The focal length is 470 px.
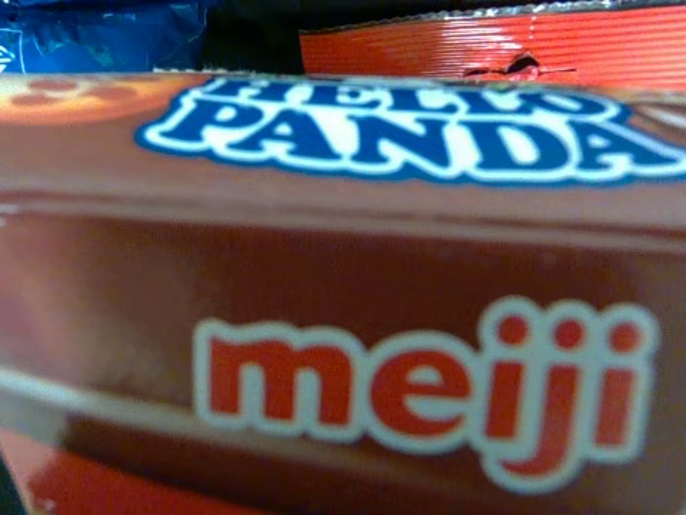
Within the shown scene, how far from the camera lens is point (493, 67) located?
118mm

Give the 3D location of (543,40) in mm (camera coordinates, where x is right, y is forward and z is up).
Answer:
(49, 116, 53)

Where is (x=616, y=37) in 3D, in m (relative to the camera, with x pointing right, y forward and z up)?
(0.066, 0.116, 0.053)

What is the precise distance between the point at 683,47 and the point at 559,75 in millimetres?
30

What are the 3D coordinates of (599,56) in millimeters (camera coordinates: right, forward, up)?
(62, 118, 49)

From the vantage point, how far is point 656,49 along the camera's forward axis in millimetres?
118

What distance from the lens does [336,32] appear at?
11.5 centimetres

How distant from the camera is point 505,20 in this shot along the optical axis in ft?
0.375

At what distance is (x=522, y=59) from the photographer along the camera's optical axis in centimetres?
11.7

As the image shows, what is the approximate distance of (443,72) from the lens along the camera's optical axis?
4.67 inches

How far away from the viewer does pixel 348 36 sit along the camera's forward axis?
115mm

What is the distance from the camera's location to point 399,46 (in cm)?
11.6

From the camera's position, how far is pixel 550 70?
11.8 cm
